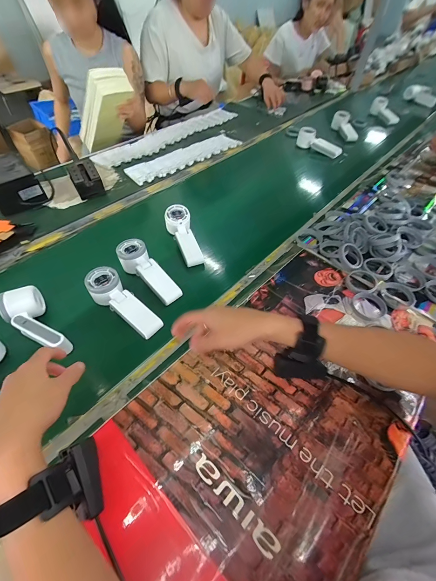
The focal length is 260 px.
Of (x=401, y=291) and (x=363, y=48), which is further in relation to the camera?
(x=363, y=48)

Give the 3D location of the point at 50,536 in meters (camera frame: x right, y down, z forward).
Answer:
(-0.140, 0.206, 0.220)

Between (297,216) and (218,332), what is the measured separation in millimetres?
1350

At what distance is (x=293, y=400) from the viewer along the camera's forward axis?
0.391 m

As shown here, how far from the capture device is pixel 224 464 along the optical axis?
0.337 metres

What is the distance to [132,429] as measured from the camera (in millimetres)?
359

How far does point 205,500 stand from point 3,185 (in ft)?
2.548

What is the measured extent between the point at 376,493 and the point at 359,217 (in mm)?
557

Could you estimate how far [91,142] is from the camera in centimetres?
101.5

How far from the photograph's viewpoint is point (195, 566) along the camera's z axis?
28.0 cm

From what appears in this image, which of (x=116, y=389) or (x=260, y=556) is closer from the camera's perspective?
(x=260, y=556)

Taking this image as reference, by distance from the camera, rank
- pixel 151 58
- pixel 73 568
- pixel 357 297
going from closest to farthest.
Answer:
pixel 73 568, pixel 357 297, pixel 151 58

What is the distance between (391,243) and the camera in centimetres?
55.2

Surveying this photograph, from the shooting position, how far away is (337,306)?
49.9 centimetres

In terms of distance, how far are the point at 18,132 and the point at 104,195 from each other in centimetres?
198.8

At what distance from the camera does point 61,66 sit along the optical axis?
1.002m

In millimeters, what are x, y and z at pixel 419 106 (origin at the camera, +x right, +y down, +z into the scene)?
(924, -843, 1206)

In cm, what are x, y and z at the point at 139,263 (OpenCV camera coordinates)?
(-15.9, -5.5, 53.0)

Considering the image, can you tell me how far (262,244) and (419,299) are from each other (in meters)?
1.380

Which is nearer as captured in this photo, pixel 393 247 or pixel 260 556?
pixel 260 556

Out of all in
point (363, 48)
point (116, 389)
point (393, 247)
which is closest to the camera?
point (116, 389)

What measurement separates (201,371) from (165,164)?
0.695 meters

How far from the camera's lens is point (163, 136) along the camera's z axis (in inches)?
38.26
